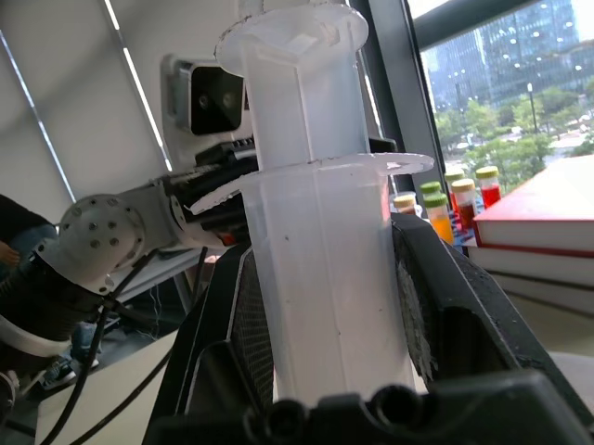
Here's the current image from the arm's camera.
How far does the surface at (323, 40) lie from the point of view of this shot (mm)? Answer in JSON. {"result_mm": 80}
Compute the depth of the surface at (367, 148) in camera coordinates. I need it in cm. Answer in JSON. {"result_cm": 8.5}
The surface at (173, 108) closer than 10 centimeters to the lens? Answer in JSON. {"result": false}
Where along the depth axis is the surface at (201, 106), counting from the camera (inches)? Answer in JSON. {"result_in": 8.1}
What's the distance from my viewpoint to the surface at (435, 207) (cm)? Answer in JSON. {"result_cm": 63.6}
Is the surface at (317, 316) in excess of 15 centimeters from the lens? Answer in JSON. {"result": false}
